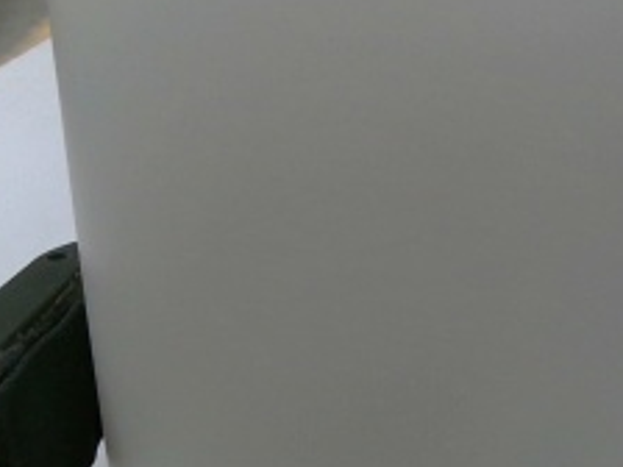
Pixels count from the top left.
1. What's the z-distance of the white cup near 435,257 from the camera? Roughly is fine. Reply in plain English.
In this image, the depth of the white cup near 435,257 is roughly 50 millimeters.
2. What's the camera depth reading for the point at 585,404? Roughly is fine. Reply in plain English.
The point at 585,404 appears at a camera distance of 56 millimeters.
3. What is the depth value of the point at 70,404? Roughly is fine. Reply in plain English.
The point at 70,404 lies at roughly 78 millimeters from the camera.
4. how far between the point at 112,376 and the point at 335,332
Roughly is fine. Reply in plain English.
The real-world distance between the point at 112,376 and the point at 335,332 is approximately 29 millimeters.
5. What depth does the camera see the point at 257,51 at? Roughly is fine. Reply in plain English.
The estimated depth of the point at 257,51 from the camera is 46 millimeters.
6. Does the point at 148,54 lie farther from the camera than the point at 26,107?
Nope
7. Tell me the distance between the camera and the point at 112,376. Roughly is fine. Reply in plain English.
In camera coordinates, the point at 112,376 has a depth of 68 millimeters.
